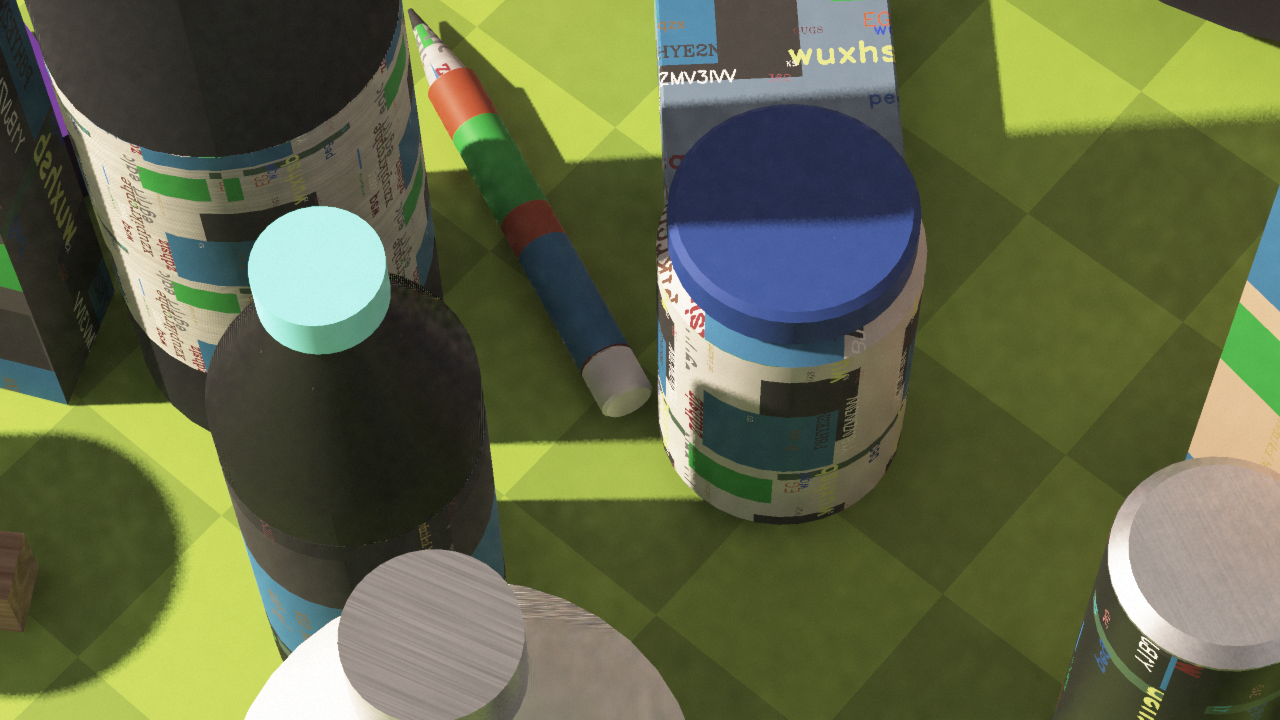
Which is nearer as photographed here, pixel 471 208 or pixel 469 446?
pixel 469 446

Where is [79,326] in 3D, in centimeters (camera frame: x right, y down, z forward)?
(-15.8, -0.9, 84.1)

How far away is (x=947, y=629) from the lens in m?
0.813

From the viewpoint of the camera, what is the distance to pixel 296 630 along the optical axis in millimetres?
763

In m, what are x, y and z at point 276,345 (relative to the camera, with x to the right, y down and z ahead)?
(-0.081, -0.003, 0.665)

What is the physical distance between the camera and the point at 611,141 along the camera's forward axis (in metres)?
0.887

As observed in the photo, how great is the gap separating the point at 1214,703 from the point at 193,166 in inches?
10.59

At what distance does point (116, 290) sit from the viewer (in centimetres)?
86.5

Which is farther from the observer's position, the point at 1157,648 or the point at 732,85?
the point at 732,85

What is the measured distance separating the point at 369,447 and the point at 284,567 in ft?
0.204

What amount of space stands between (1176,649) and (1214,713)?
3.1 centimetres

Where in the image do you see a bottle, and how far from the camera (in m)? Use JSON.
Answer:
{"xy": [346, 421], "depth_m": 0.672}

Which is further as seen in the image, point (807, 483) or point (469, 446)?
point (807, 483)

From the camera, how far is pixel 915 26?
90.5 centimetres

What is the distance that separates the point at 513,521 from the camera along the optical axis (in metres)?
0.829

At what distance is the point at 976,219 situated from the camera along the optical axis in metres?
0.873

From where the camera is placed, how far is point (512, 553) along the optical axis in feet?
2.706

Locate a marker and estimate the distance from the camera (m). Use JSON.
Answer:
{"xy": [532, 229], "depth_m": 0.855}

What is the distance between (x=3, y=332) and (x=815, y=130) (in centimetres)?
23.3
